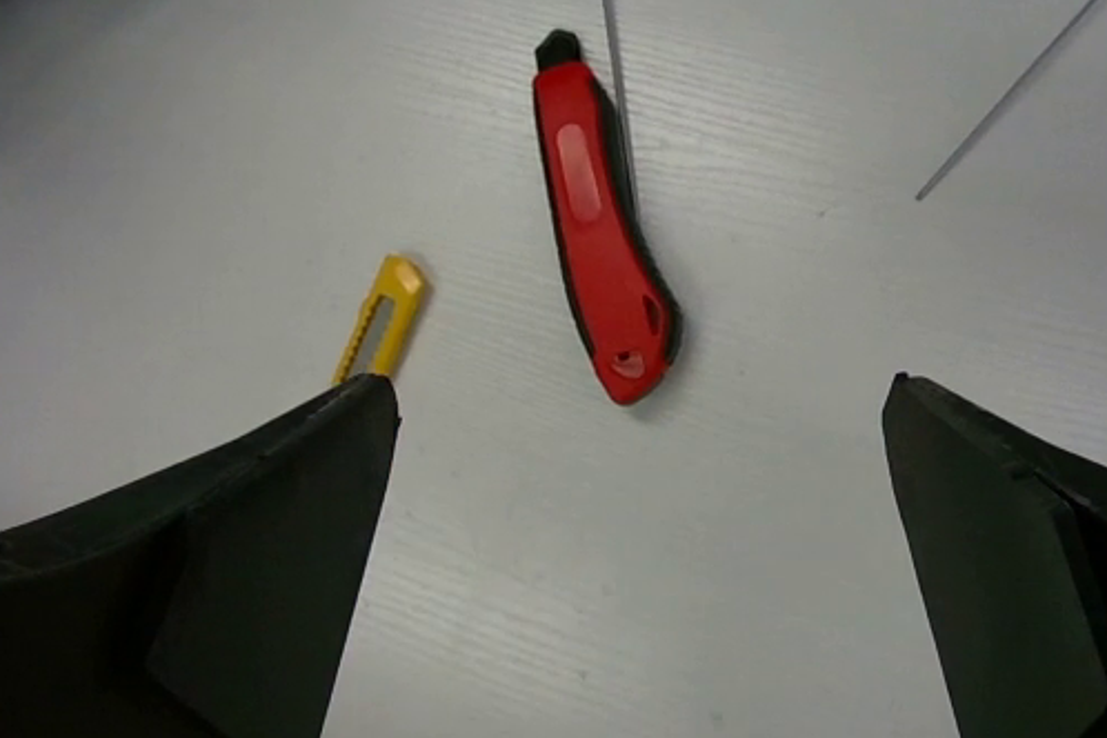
With x set to the yellow knife at x=381, y=316's center column, would img[:, x:] contain the red knife at x=601, y=243's center? yes
Printed on a clear overhead transparency and flipped over, which side of the yellow knife at x=381, y=316 would the red knife at x=601, y=243 show up on, left or right? left
